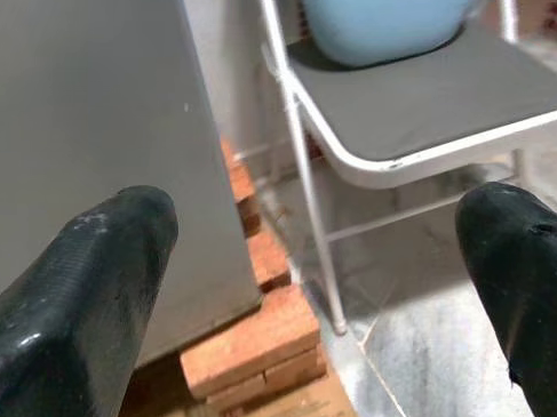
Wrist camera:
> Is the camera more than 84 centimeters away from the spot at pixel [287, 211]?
yes
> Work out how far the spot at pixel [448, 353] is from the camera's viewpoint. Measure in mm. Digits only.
827
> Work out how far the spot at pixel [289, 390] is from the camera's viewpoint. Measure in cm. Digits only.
81.9
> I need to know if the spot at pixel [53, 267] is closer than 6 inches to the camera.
yes
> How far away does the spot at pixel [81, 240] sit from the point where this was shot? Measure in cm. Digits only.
7.2
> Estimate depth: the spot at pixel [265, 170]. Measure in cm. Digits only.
113.5
